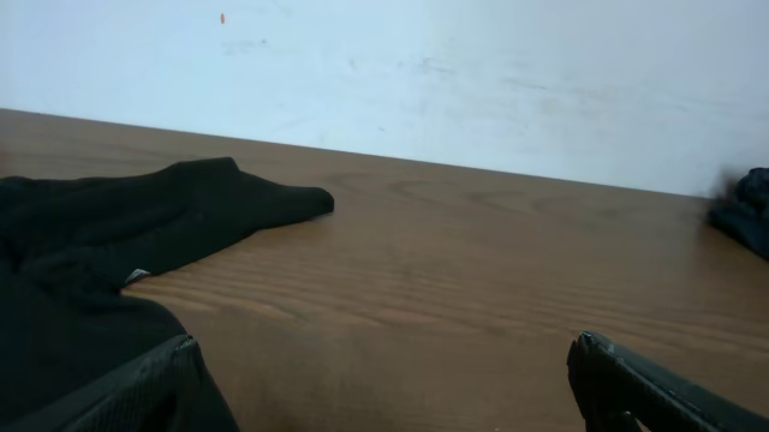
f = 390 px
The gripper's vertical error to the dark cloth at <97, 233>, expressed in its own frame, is 8.7 centimeters down.
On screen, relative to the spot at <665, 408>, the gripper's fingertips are higher.
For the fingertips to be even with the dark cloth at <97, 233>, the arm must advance 22.0 centimeters.
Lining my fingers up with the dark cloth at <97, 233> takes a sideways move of 24.8 centimeters to the left.
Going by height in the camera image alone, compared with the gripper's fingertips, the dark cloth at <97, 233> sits higher.
